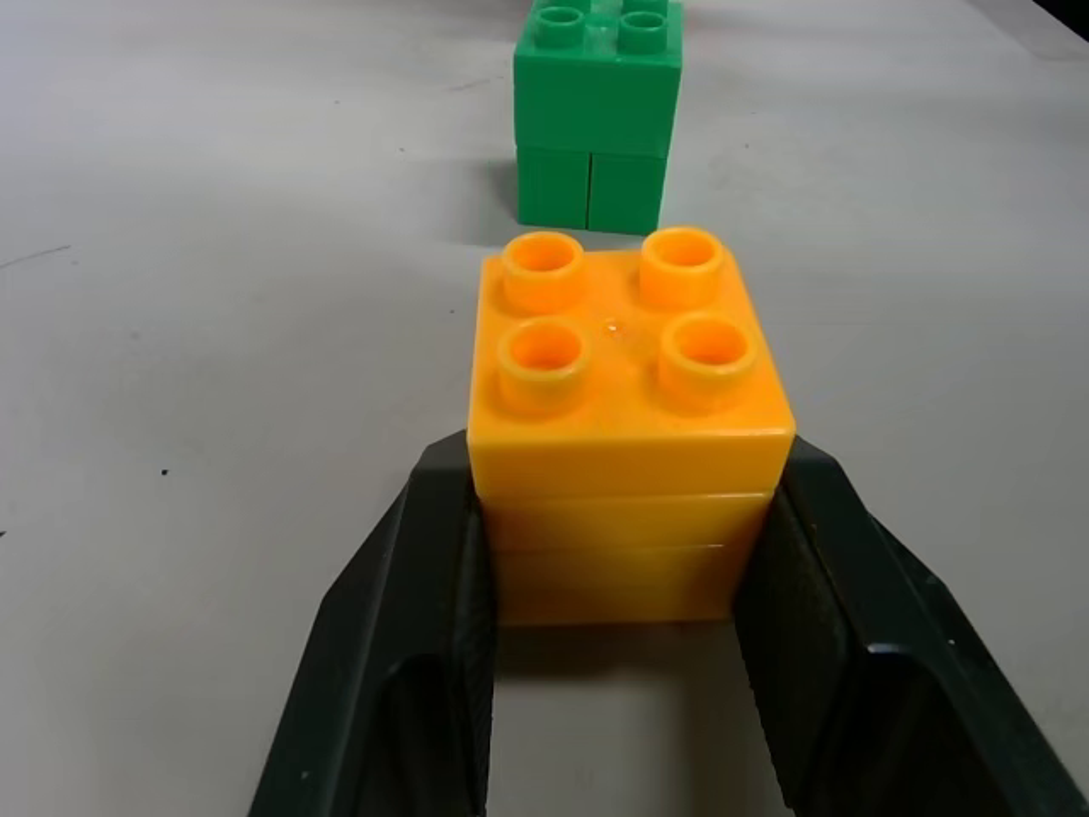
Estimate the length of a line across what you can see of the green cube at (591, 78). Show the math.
Actual size ≈ 3.0 cm
Endpoints: (514, 78), (679, 78)
Size in the image = 679 − 514 = 165 px
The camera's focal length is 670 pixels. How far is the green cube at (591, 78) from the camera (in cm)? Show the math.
Depth = focal length × actual size ÷ size in the image = 670 × 3.0 ÷ 165 = 12.2 cm
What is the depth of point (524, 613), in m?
0.081
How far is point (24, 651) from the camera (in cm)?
8.3
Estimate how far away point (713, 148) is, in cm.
17.2
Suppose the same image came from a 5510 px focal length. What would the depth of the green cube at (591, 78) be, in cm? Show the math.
Depth = focal length × actual size ÷ size in the image = 5510 × 3.0 ÷ 165 = 100.2 cm
